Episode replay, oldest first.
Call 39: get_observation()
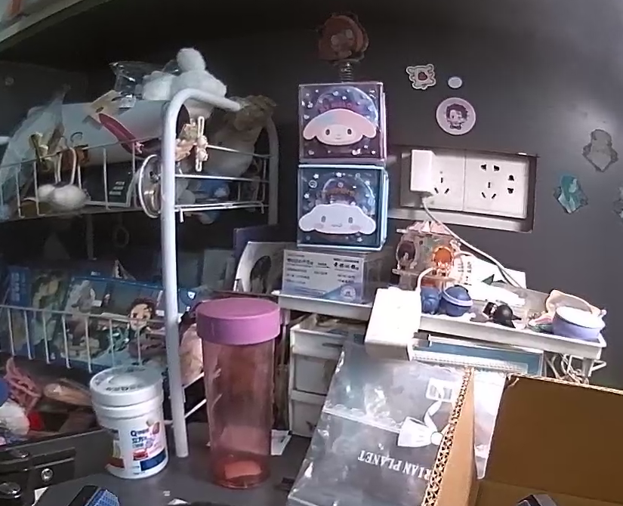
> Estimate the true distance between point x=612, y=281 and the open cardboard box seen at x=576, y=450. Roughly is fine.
approximately 396 mm
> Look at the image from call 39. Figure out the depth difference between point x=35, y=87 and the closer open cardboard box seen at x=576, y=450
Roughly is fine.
approximately 432 mm
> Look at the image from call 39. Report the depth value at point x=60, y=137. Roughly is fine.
approximately 468 mm
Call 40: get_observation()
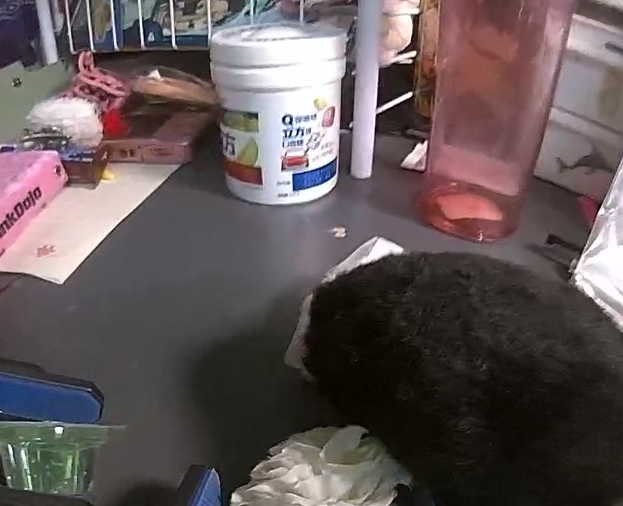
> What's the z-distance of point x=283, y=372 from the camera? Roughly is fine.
approximately 166 mm
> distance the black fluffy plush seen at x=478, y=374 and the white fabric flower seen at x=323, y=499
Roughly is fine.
approximately 45 mm
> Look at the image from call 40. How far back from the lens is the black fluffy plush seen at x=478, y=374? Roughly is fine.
approximately 85 mm
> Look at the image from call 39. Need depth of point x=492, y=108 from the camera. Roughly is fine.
approximately 545 mm
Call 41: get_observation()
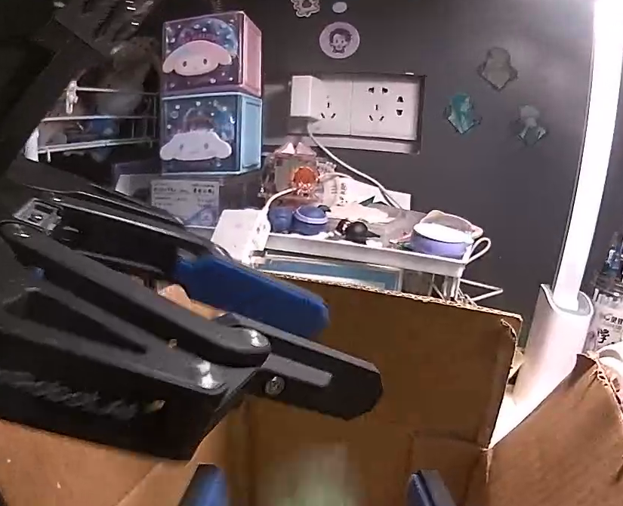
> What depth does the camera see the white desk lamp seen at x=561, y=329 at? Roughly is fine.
approximately 365 mm
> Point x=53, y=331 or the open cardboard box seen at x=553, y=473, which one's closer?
point x=53, y=331
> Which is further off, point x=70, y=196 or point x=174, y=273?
point x=174, y=273
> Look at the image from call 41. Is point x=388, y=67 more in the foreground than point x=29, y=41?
no
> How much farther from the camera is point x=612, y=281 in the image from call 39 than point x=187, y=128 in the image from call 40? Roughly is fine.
190 mm
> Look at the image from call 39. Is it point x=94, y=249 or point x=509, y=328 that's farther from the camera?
point x=94, y=249
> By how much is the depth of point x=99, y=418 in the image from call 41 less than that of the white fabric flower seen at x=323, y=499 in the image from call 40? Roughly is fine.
27 mm
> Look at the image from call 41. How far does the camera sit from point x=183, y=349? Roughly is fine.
approximately 89 mm
